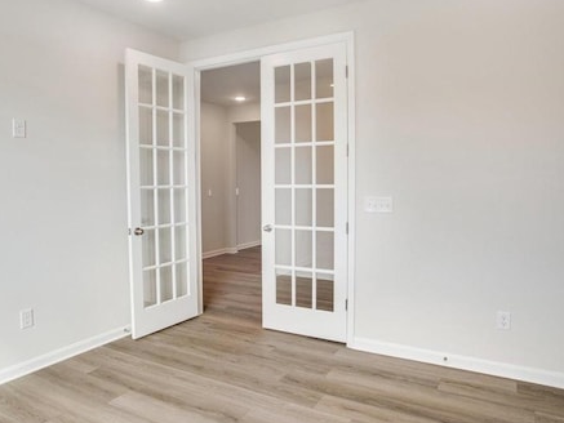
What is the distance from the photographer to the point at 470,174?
2942 millimetres

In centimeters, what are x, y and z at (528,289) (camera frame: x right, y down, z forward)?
(155, 49, 282)

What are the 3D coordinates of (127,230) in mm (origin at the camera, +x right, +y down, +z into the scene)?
(-1321, 159, 3568)

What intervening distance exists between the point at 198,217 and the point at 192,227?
0.41 ft

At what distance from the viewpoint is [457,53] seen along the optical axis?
294 cm

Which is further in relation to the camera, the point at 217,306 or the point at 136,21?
the point at 217,306

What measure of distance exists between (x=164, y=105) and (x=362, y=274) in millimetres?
2216

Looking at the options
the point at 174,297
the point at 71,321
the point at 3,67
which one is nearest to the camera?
the point at 3,67

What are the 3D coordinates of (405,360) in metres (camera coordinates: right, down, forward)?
(0.89, 1.08, 3.17)

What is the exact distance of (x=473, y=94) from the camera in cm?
291

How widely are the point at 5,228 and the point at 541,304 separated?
3440mm

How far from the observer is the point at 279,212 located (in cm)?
370

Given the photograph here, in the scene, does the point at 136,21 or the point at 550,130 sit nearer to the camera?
the point at 550,130

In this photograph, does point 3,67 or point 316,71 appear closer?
point 3,67

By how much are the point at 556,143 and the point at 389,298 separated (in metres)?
1.48

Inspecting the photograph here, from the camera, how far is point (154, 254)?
3669 mm

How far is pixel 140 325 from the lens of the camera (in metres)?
3.45

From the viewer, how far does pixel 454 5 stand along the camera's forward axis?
9.63 feet

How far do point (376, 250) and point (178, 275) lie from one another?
5.93 feet

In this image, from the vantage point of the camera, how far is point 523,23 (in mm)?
2752

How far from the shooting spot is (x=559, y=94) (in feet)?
8.83

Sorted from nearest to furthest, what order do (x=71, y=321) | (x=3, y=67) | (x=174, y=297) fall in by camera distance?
(x=3, y=67) < (x=71, y=321) < (x=174, y=297)

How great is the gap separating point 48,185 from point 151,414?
1703 millimetres
